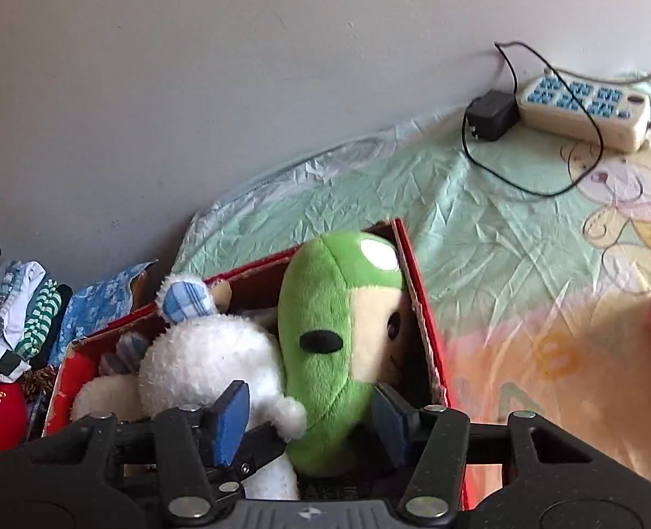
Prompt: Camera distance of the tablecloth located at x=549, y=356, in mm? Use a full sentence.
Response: Along the camera's viewing axis, the tablecloth located at x=549, y=356 is 259 mm out.

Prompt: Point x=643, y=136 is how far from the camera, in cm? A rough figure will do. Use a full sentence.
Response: The camera sees point x=643, y=136 at a depth of 33 cm.

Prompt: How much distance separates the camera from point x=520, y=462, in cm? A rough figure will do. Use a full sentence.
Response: Relative to the camera, point x=520, y=462 sits at a depth of 6 cm.

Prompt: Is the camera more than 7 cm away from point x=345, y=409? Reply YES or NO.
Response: YES.

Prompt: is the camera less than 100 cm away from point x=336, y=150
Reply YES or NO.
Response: YES.

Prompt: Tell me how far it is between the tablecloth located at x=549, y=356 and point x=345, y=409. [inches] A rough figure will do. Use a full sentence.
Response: Going straight from the tablecloth located at x=549, y=356 to point x=345, y=409 covers 7 in.

